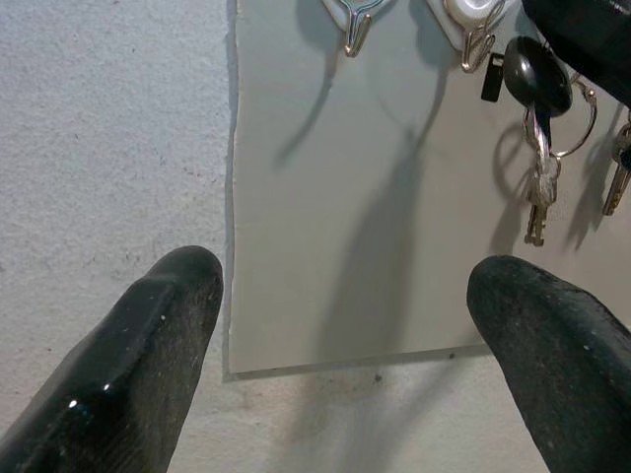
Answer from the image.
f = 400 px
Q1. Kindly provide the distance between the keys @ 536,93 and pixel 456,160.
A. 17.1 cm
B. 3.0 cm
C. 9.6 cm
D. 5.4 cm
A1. D.

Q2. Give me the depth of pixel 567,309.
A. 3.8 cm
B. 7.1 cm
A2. B.

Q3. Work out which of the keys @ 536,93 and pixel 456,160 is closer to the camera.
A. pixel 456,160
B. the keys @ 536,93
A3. B.

